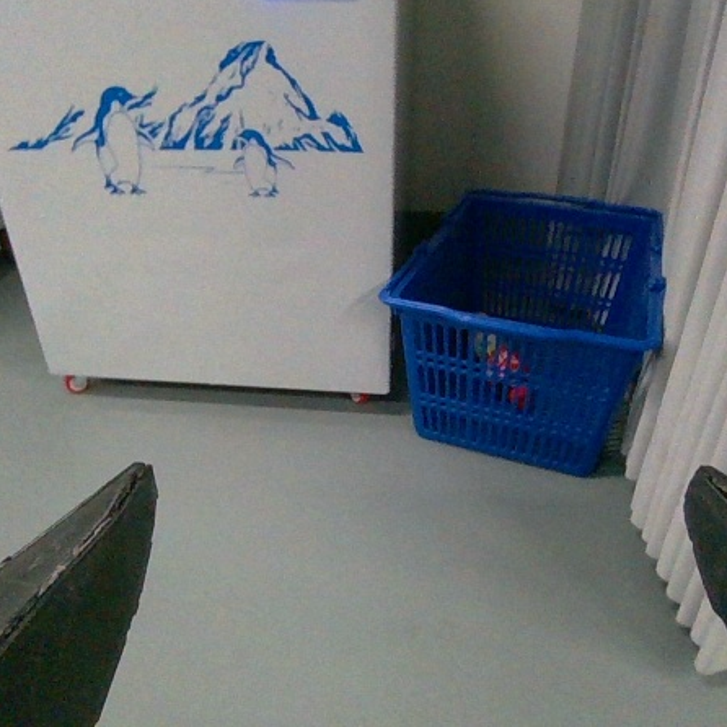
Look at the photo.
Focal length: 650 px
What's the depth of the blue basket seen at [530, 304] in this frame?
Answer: Its depth is about 1110 mm.
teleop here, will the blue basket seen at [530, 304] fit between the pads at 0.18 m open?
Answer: No
